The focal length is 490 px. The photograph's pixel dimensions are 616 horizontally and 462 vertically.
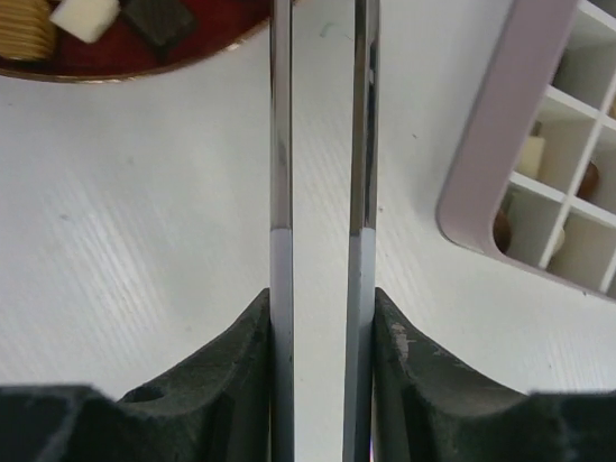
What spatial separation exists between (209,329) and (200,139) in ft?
0.340

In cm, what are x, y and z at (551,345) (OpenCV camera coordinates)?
(16.8, 8.0, 32.6)

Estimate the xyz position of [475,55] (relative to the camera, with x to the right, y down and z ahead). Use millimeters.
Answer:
(98, -103, 281)

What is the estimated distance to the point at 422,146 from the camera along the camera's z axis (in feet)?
0.928

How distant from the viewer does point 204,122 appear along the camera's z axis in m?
0.255

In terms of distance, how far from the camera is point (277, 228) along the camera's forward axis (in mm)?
115

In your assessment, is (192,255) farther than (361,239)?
Yes

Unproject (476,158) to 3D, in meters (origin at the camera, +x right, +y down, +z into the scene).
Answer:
(0.094, -0.040, 0.267)

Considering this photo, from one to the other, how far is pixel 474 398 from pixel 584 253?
0.252 m

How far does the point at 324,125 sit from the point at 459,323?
15.2cm

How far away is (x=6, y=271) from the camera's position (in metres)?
0.246

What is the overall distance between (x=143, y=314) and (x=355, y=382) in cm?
18.1

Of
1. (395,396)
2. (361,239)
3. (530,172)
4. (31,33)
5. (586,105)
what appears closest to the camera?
(395,396)

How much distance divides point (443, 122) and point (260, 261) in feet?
0.440

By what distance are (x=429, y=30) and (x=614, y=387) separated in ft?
0.948

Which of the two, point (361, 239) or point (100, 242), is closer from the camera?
point (361, 239)

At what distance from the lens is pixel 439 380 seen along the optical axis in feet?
0.259

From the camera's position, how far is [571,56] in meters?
0.276

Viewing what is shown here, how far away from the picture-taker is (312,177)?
0.892 ft

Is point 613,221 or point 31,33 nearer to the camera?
point 31,33

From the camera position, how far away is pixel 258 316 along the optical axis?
0.381ft

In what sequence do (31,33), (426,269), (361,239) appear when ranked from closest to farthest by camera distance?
(361,239), (31,33), (426,269)

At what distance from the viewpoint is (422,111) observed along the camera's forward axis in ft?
0.917
